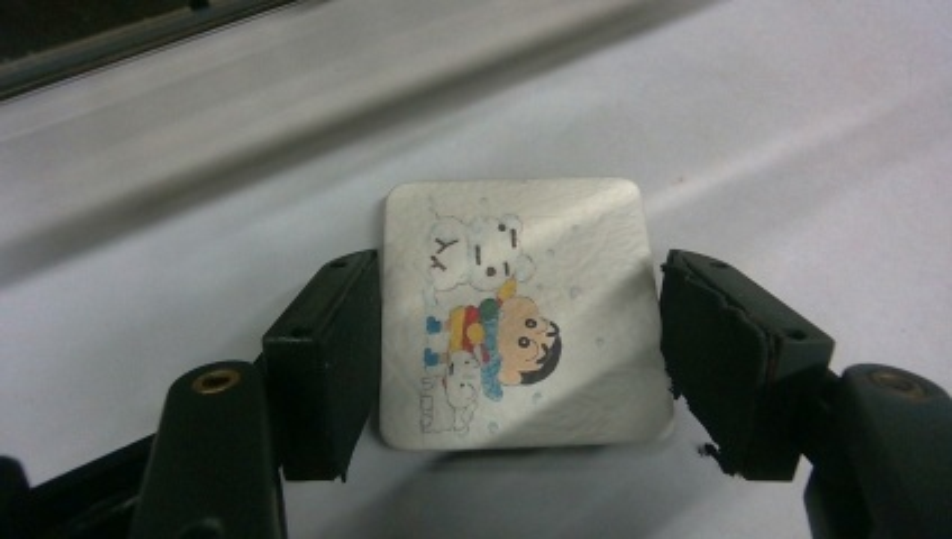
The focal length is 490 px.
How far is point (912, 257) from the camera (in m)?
0.119
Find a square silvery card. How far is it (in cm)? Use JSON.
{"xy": [524, 364], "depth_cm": 8.7}
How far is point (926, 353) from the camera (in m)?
0.111
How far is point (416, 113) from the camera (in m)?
0.126
